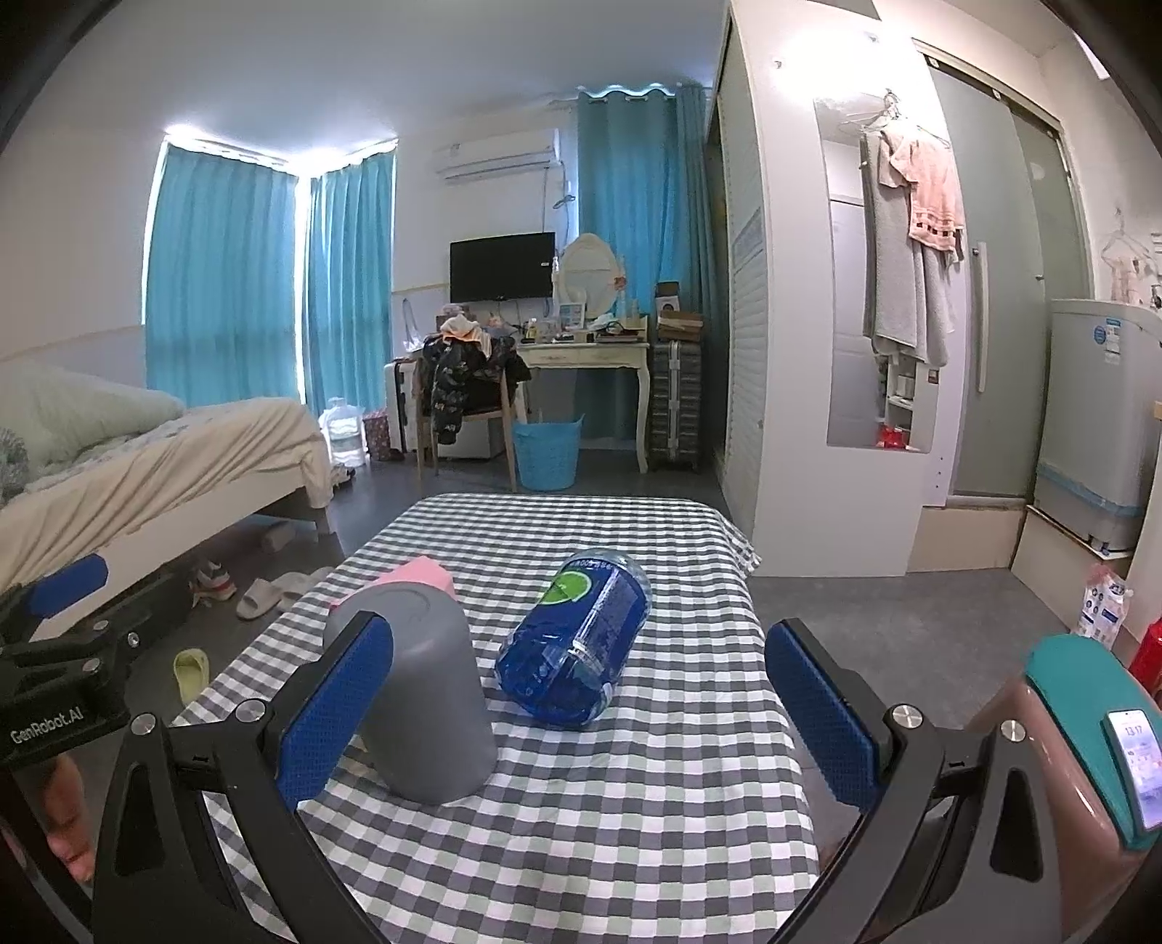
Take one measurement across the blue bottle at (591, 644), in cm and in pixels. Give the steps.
True span ~ 6.0 cm
Edge pixels: (536, 604), (622, 667)
Apparent span = sqrt((622 - 536)**2 + (667 - 604)**2) = 107 px
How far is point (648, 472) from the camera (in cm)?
243.8
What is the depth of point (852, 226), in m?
0.99
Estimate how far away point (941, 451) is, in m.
1.12
